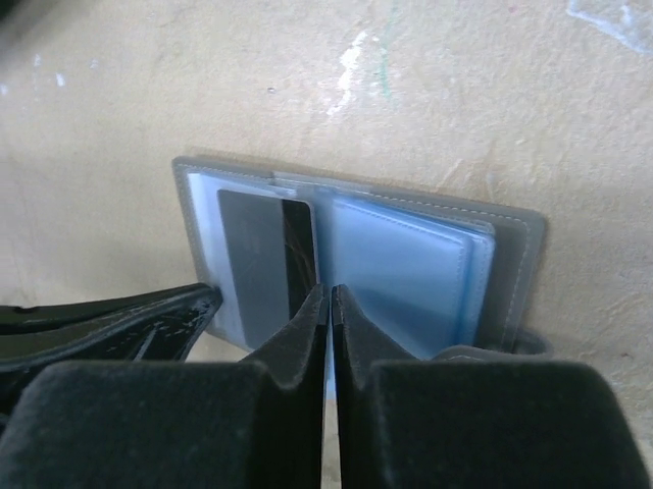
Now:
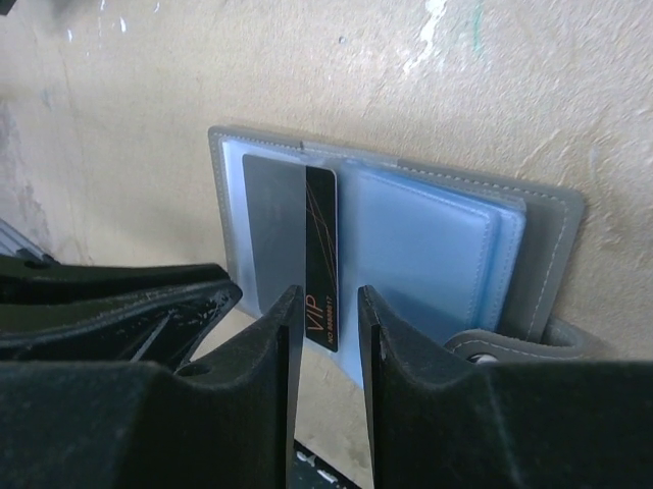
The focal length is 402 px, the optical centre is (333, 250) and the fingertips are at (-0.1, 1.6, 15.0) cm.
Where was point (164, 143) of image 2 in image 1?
[111, 189]
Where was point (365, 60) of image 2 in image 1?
[293, 107]
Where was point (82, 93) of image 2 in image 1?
[21, 146]
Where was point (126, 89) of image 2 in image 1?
[67, 140]
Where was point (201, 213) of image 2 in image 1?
[155, 254]
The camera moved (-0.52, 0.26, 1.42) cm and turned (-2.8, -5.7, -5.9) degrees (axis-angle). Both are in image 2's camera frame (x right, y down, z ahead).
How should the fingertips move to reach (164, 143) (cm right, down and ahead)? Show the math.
In image 1: (111, 189)
Lens distortion: small
With the camera's turn undone = (111, 189) rotated by (2.8, 5.7, 5.9) degrees = (167, 152)
Shift in y = 152 - 143 = 9 px, too small to triangulate
Estimated depth ≈ 23.3 cm
Right of the camera = (x - centre x) · depth / focal length = (164 - 333) · 23.3 / 402 = -9.8 cm
Down from the camera = (y - centre y) · depth / focal length = (143 - 250) · 23.3 / 402 = -6.2 cm
Offset = (right, down, depth) - fingertips = (-9.8, -6.2, 23.3) - (-0.1, 1.6, 15.0) = (-9.7, -7.8, 8.3) cm
If I closed now, would that point be between the fingertips? no
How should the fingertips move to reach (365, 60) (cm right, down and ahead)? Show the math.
In image 1: (293, 107)
Lens distortion: small
With the camera's turn undone = (293, 107) rotated by (2.8, 5.7, 5.9) degrees = (349, 84)
Shift in y = 84 - 60 = 24 px
Pixels from centre = 84 - 250 = -166 px
Depth = (focal length · move down - pixels from centre · move ahead) / shift = (402 · 0.26 - (-166) · 1.42) / 24 = (104.52 - (-235.72)) / 24 = 340.24 / 24 = 14.2 cm
Right of the camera = (x - centre x) · depth / focal length = (365 - 333) · 14.2 / 402 = 1.1 cm
Down from the camera = (y - centre y) · depth / focal length = (60 - 250) · 14.2 / 402 = -6.7 cm
Offset = (right, down, depth) - fingertips = (1.1, -6.7, 14.2) - (-0.1, 1.6, 15.0) = (1.2, -8.3, -0.8) cm
If I closed now, would that point be between the fingertips? no
